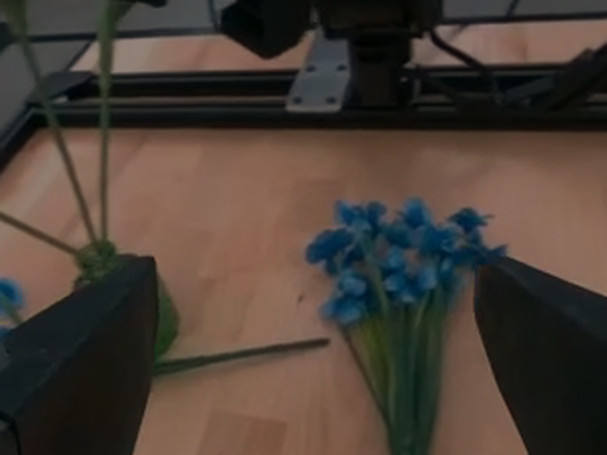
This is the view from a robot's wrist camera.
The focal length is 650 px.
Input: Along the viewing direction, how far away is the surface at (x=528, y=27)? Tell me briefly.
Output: About 669 mm.
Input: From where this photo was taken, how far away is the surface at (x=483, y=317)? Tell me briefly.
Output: Around 106 mm.
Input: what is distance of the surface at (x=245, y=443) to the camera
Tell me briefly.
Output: Roughly 388 mm from the viewpoint.
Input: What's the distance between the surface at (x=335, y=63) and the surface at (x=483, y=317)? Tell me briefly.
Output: roughly 546 mm
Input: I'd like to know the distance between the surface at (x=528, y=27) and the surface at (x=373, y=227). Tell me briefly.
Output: About 344 mm, straight-line.
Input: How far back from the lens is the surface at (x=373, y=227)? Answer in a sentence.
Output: I'd say 460 mm.
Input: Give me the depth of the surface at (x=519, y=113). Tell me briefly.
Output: Looks like 548 mm.
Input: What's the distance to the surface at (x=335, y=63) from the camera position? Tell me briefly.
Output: Close to 624 mm.
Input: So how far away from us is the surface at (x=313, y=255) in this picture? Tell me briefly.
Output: Roughly 467 mm from the viewpoint.
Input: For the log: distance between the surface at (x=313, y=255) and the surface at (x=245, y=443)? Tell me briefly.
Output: Best guess: 139 mm.
